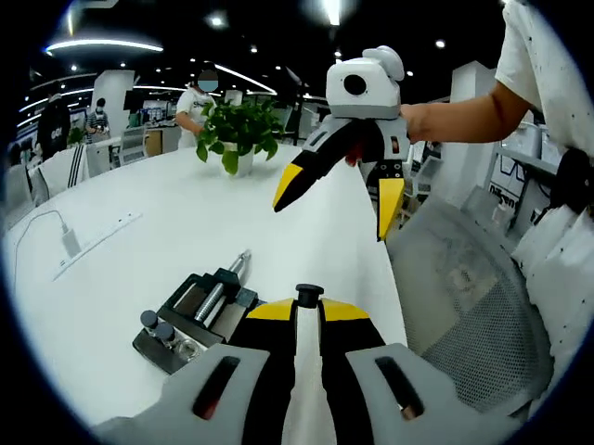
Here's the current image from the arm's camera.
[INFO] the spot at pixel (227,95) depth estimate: 475.0cm
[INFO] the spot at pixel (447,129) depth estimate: 21.2cm
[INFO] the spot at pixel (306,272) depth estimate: 31.9cm
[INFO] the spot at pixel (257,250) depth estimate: 34.6cm
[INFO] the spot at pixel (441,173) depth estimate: 209.6cm
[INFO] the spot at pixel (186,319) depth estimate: 14.9cm
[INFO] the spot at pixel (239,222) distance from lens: 42.4cm
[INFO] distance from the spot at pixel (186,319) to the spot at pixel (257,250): 20.4cm
